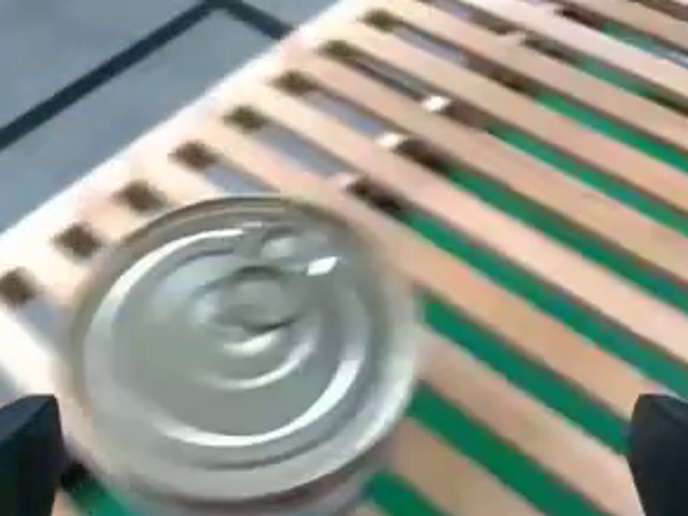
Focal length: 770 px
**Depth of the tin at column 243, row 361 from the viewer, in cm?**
17 cm

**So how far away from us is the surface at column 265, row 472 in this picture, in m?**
0.15 m

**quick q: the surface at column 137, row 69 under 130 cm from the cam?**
nope

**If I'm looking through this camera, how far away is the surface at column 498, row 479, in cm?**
21 cm

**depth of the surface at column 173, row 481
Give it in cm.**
15 cm

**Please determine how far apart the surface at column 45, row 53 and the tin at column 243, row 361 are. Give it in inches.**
82 in

